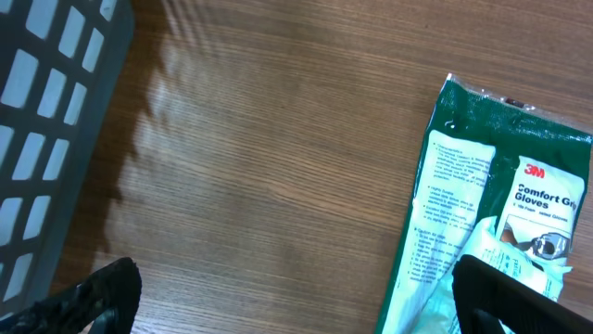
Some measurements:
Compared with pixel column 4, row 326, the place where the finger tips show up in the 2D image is higher.
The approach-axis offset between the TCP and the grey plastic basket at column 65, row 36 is 11 centimeters.
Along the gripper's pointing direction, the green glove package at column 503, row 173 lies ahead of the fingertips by 14 centimeters.
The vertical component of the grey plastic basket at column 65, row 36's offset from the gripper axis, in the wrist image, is 6 centimeters up.
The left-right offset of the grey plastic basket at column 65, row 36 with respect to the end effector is 13 centimeters left.
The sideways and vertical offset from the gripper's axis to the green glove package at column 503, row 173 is 16 centimeters right and 3 centimeters down.
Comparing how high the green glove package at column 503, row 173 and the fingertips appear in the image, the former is higher.
